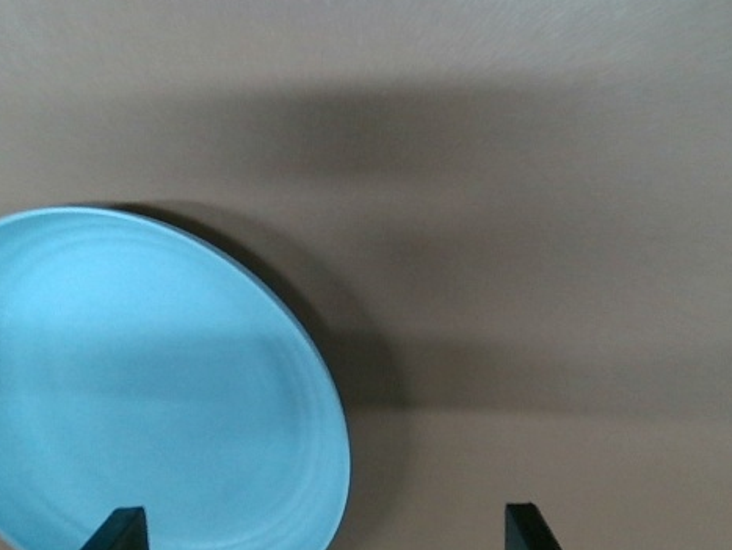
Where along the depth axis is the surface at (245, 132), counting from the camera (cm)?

22.4 cm

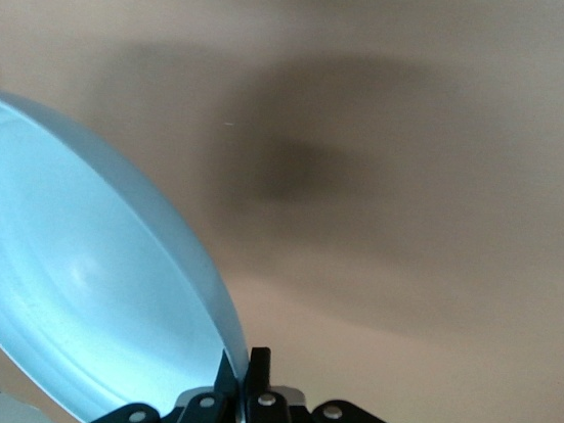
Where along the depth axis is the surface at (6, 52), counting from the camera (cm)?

30.5 cm

